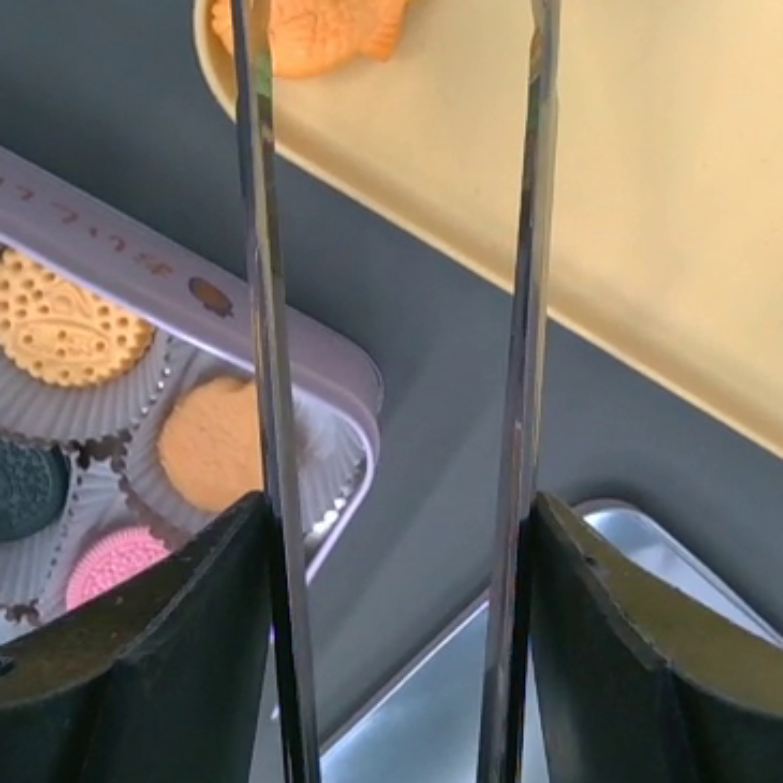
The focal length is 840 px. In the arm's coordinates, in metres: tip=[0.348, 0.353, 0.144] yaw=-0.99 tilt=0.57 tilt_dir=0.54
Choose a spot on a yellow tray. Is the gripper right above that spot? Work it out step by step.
Yellow tray: at (756, 16)
Going straight down, the gripper lands at: (392, 339)
Error right in the picture ≈ 0.102 m
Error up in the picture ≈ 0.098 m
Picture right, in the arm's axes = (cos(yaw), sin(yaw)) = (cos(-0.99), sin(-0.99)) = (0.549, -0.836)
Picture up, in the arm's axes = (-sin(yaw), cos(yaw)) = (0.836, 0.549)
Move = error right × picture right + error up × picture up = 0.102 × (0.549, -0.836) + 0.098 × (0.836, 0.549) = (0.138, -0.031) m
New position = tip + move = (0.348, 0.353) + (0.138, -0.031) = (0.486, 0.322) m
Length of the move = √(0.138² + (-0.031)²) = 0.141 m
Lined up (within 0.02 m)? 0.141 ≥ 0.02, so no
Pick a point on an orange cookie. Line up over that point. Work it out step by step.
Orange cookie: at (61, 331)
Going straight down, the gripper lands at: (392, 339)
Error right in the picture ≈ -0.098 m
Error up in the picture ≈ 0.007 m
Picture right, in the arm's axes = (cos(yaw), sin(yaw)) = (cos(-0.99), sin(-0.99)) = (0.549, -0.836)
Picture up, in the arm's axes = (-sin(yaw), cos(yaw)) = (0.836, 0.549)
Move = error right × picture right + error up × picture up = -0.098 × (0.549, -0.836) + 0.007 × (0.836, 0.549) = (-0.048, 0.086) m
New position = tip + move = (0.348, 0.353) + (-0.048, 0.086) = (0.300, 0.439) m
Length of the move = √((-0.048)² + 0.086²) = 0.098 m
Lined up to begin with (within 0.02 m)? 0.098 ≥ 0.02, so no
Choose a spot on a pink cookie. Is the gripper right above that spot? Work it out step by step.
Pink cookie: at (127, 552)
Going straight down, the gripper lands at: (392, 339)
Error right in the picture ≈ -0.083 m
Error up in the picture ≈ -0.063 m
Picture right, in the arm's axes = (cos(yaw), sin(yaw)) = (cos(-0.99), sin(-0.99)) = (0.549, -0.836)
Picture up, in the arm's axes = (-sin(yaw), cos(yaw)) = (0.836, 0.549)
Move = error right × picture right + error up × picture up = -0.083 × (0.549, -0.836) + (-0.063) × (0.836, 0.549) = (-0.098, 0.035) m
New position = tip + move = (0.348, 0.353) + (-0.098, 0.035) = (0.250, 0.388) m
Length of the move = √((-0.098)² + 0.035²) = 0.104 m
Lined up (within 0.02 m)? 0.104 ≥ 0.02, so no
